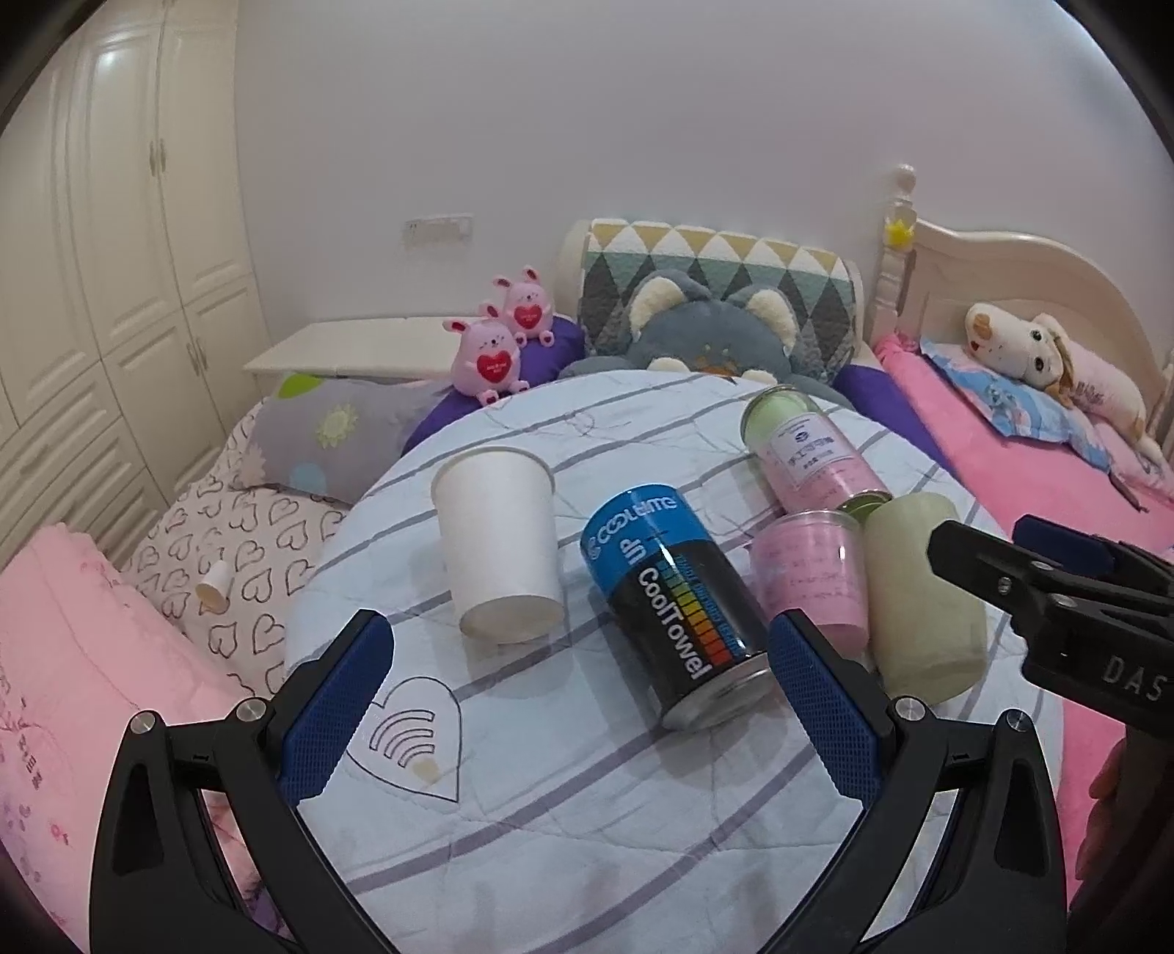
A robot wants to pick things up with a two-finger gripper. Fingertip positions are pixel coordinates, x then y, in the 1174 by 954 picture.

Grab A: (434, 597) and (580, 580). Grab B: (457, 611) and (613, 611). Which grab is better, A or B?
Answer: A

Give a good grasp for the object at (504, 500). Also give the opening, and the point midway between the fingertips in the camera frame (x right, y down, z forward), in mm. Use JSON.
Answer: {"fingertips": [[424, 529], [566, 522]], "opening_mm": 77, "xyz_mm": [-45, 24, 238]}

